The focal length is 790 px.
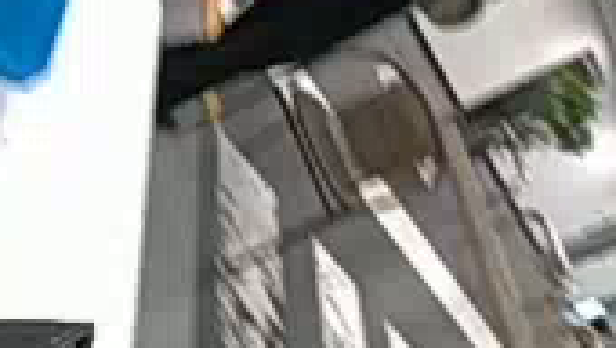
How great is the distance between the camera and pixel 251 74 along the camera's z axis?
2.031 meters

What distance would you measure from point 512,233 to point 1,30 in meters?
6.812

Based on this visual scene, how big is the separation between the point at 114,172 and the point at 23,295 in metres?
0.170

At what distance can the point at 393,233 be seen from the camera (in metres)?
4.646

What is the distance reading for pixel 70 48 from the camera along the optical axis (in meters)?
0.656

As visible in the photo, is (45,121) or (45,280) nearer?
(45,280)

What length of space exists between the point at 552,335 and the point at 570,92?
2143mm

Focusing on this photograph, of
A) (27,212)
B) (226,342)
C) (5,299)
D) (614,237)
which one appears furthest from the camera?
(614,237)

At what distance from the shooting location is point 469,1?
1.951 m

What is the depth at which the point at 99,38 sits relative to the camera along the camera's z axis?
70.9 centimetres

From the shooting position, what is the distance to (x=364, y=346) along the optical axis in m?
3.401

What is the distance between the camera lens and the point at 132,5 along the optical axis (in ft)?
2.643

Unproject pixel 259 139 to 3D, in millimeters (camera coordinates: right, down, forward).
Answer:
(-198, -147, 3299)

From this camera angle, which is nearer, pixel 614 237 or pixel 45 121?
pixel 45 121

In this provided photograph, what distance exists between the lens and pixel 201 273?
241.5 cm

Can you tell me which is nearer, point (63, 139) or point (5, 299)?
point (5, 299)

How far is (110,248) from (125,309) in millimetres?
47

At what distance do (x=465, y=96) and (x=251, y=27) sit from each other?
5396 millimetres

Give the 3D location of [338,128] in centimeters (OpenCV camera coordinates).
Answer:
(11.5, -16.7, 284.9)

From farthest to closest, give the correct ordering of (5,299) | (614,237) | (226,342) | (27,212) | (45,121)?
(614,237), (226,342), (45,121), (27,212), (5,299)

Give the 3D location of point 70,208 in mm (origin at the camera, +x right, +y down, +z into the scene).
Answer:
(-164, 23, 564)

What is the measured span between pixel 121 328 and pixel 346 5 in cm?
144.0

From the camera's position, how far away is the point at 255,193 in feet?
9.962
